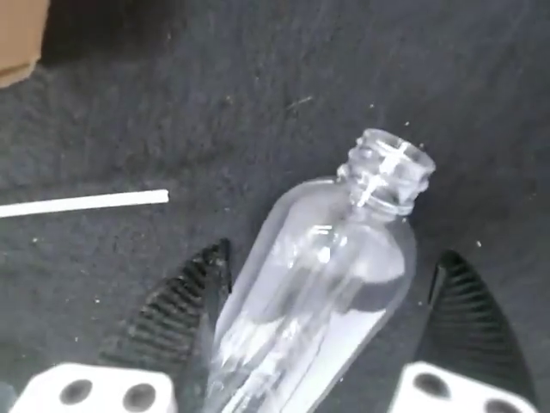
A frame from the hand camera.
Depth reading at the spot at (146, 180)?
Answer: 12.3 centimetres.
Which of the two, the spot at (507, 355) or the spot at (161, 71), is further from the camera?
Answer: The spot at (161, 71).
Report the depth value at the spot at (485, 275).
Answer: 13.1 centimetres.
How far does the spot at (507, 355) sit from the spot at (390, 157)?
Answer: 5.2 centimetres.
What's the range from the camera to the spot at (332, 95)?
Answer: 10.6 centimetres.
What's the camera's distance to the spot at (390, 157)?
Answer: 10.4 centimetres.
